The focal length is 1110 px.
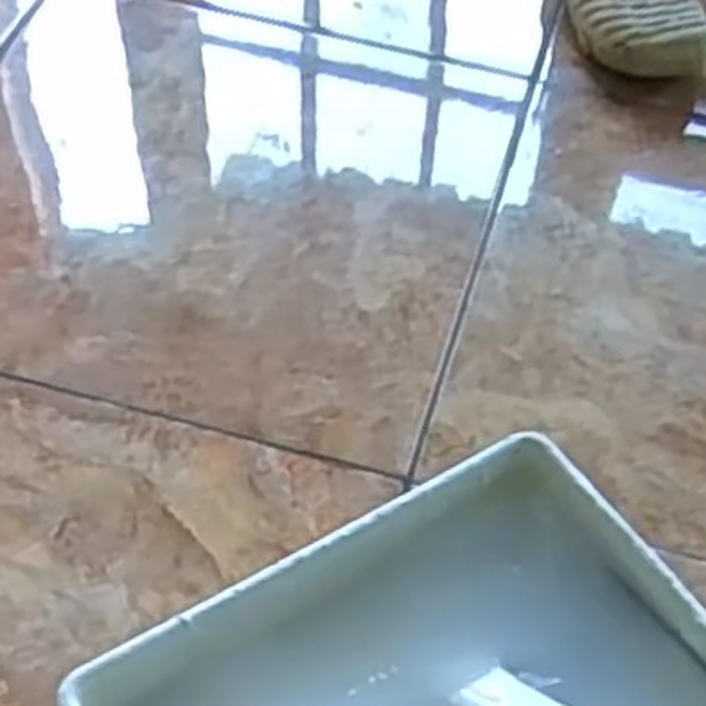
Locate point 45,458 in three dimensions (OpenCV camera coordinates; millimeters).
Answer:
(-180, 63, 650)

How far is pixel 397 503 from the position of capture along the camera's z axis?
1.823ft

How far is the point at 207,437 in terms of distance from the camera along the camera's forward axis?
664mm

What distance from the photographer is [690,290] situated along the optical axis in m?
0.766

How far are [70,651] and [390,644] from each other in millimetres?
172

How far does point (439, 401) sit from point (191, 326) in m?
0.166

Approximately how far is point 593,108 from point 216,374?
1.270ft

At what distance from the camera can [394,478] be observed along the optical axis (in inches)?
25.60

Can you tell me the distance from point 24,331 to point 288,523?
0.219 meters

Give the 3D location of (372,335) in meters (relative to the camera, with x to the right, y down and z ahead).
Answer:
(0.013, -0.010, 0.725)

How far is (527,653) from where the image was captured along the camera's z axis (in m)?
0.540

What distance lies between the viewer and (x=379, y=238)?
784mm

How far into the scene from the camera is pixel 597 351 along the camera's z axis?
72.4cm

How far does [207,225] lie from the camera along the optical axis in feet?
2.562

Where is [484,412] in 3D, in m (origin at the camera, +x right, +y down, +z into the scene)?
(0.081, 0.038, 0.686)

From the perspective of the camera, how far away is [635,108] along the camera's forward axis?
892 millimetres
